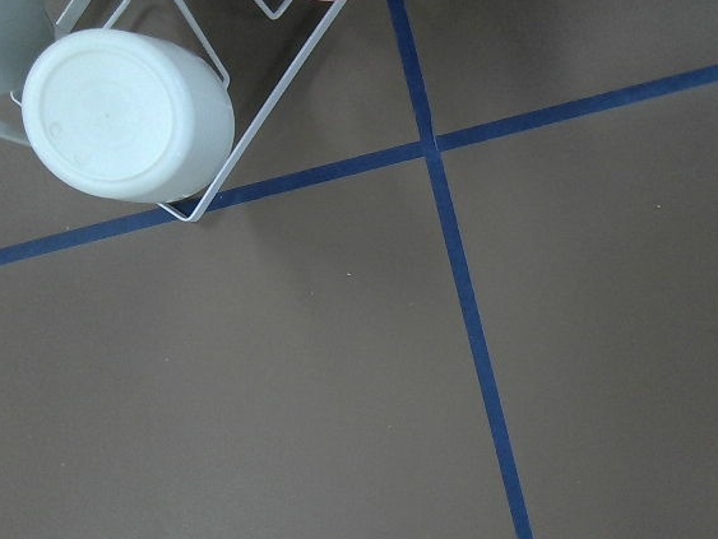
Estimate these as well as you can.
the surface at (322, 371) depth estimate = 37 cm
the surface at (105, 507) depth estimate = 39 cm
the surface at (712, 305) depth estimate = 36 cm
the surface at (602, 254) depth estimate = 36 cm
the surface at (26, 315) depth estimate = 38 cm
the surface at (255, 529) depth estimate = 38 cm
